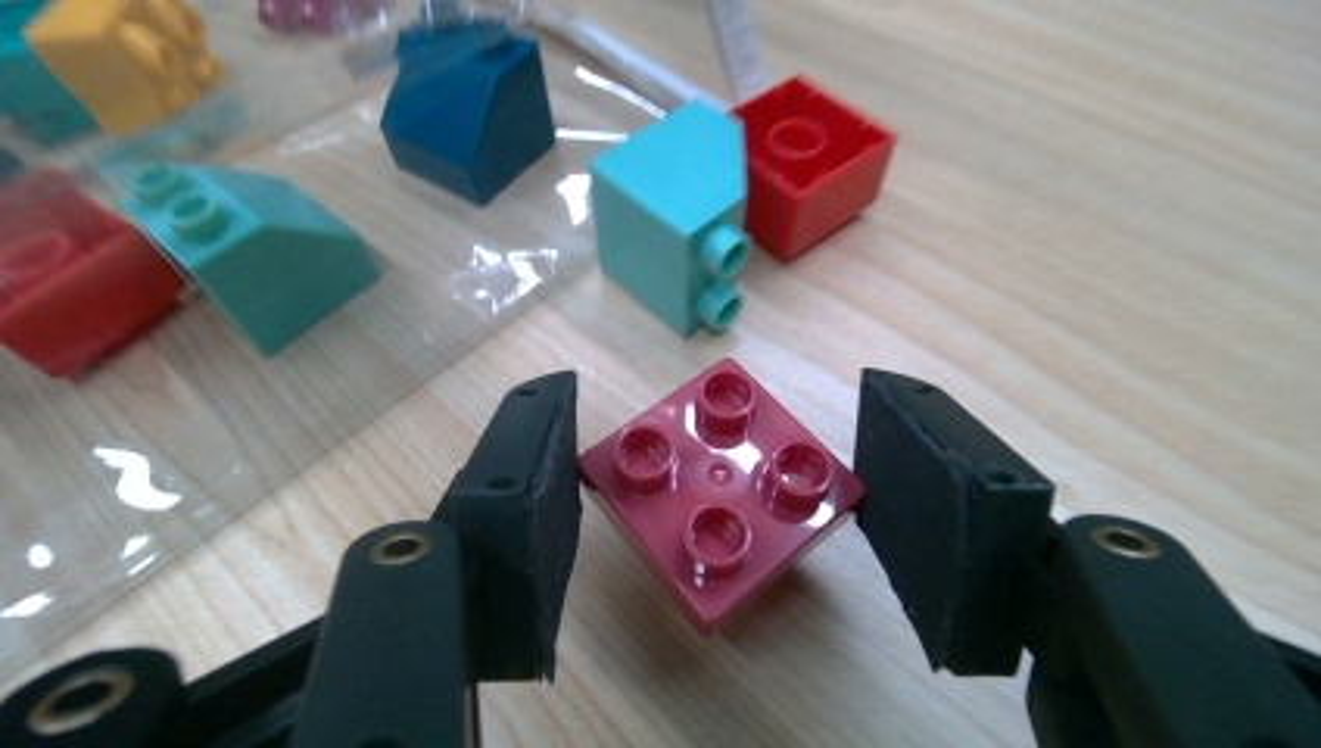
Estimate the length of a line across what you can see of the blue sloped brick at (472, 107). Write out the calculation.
Physical size ≈ 4.0 cm
Endpoints: (391, 89), (552, 126)
Size in the image = √((552 - 391)² + (126 - 89)²) = 165 px
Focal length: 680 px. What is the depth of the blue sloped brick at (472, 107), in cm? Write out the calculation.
Distance = focal length × physical size / size in the image = 680 × 4.0 / 165 = 16.5 cm
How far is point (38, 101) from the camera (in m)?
0.182
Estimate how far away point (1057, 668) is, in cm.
6.4
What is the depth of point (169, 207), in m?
0.128
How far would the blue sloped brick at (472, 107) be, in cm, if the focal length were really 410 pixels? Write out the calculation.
Distance = focal length × physical size / size in the image = 410 × 4.0 / 165 = 9.9 cm
